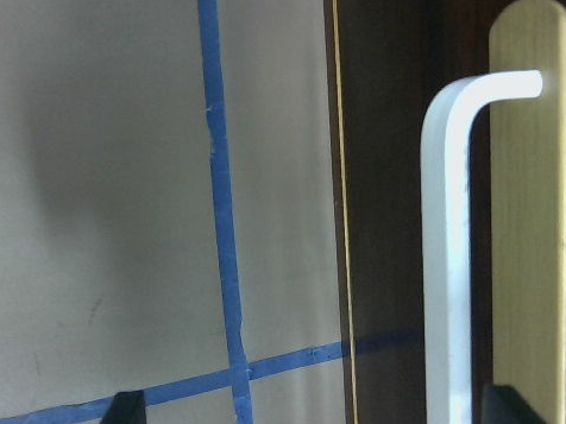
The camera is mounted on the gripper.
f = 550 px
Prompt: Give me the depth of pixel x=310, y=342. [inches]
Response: Maybe 12.7 inches.

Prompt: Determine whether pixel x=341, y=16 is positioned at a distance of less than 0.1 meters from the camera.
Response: no

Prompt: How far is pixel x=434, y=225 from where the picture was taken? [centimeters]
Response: Close to 16.1 centimeters.

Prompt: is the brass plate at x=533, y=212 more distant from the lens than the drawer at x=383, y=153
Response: no

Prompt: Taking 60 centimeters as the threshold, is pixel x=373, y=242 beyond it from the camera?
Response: no

